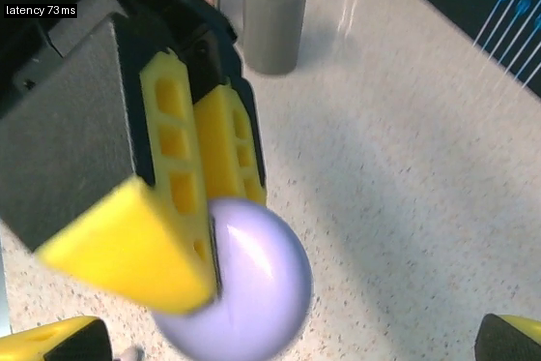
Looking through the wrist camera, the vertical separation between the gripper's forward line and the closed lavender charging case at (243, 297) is 7 mm up.
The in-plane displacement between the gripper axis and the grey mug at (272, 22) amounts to 22 mm to the left and 58 mm up.
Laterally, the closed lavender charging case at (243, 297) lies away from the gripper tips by 13 mm to the left.
